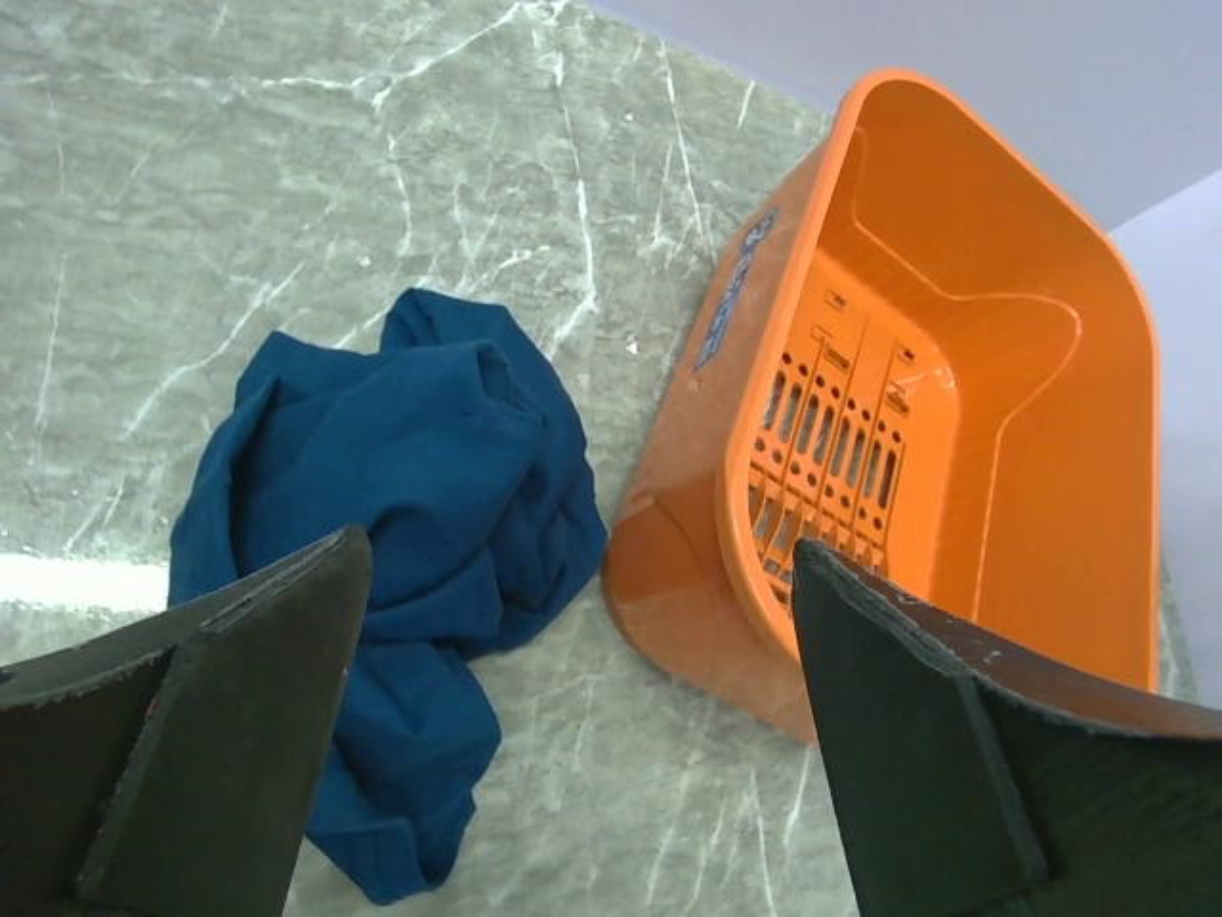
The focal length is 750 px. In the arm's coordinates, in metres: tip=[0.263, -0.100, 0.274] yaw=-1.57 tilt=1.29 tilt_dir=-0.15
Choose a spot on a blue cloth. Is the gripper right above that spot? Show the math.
Blue cloth: at (440, 440)
Where the gripper would land: (379, 650)
Error right in the picture ≈ 0.008 m
Error up in the picture ≈ 0.082 m
Picture right, in the arm's axes = (cos(yaw), sin(yaw)) = (cos(-1.57), sin(-1.57)) = (0.001, -1.000)
Picture up, in the arm's axes = (-sin(yaw), cos(yaw)) = (1.000, 0.001)
Move = error right × picture right + error up × picture up = 0.008 × (0.001, -1.000) + 0.082 × (1.000, 0.001) = (0.082, -0.008) m
New position = tip + move = (0.263, -0.100) + (0.082, -0.008) = (0.345, -0.108) m
Length of the move = √(0.082² + (-0.008)²) = 0.082 m
Lined up (within 0.02 m)? 0.082 ≥ 0.02, so no
